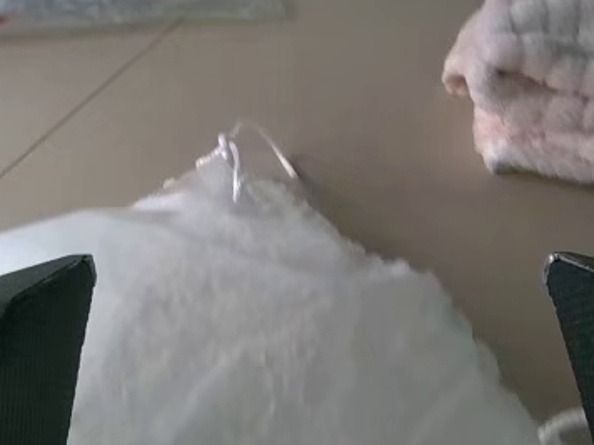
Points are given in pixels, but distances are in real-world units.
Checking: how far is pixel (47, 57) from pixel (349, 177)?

20.5 centimetres

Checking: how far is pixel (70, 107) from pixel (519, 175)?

21.3 centimetres

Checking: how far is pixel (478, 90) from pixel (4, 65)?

26.1 centimetres

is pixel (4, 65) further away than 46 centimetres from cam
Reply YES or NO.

NO

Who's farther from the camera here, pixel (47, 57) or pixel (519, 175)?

pixel (47, 57)

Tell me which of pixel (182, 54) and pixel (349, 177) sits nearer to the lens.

pixel (349, 177)

